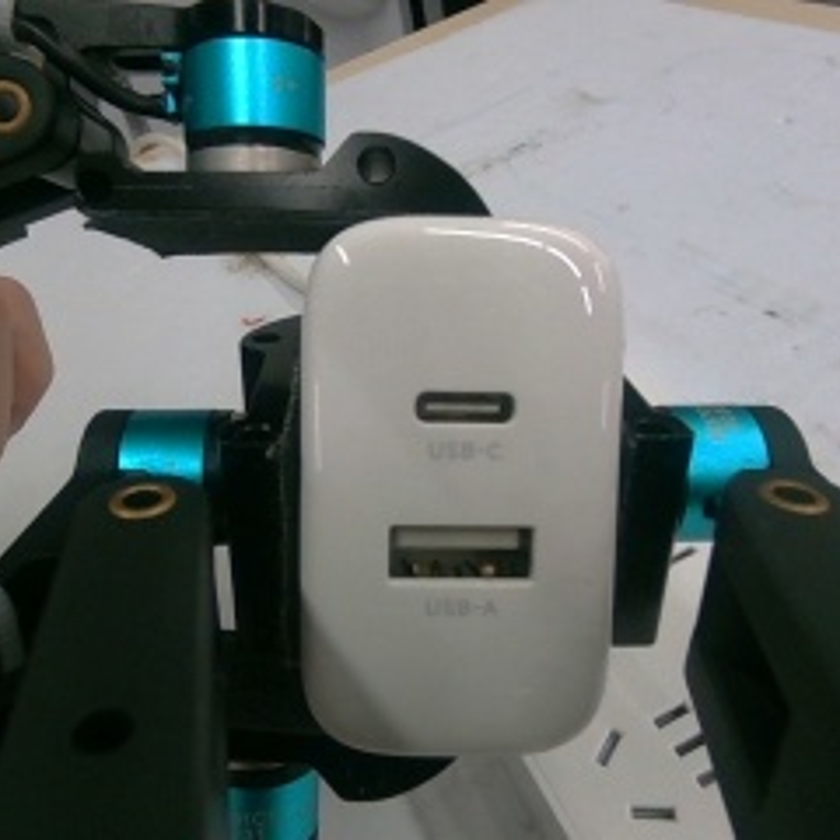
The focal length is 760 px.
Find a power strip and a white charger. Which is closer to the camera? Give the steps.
Power strip: pixel (628, 785), depth ≈ 14.3 cm
White charger: pixel (463, 306), depth ≈ 7.0 cm
Depths: 7.0 < 14.3
Closer: white charger
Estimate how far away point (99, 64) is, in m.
0.077
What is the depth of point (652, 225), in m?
0.322
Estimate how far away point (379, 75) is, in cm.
52.6
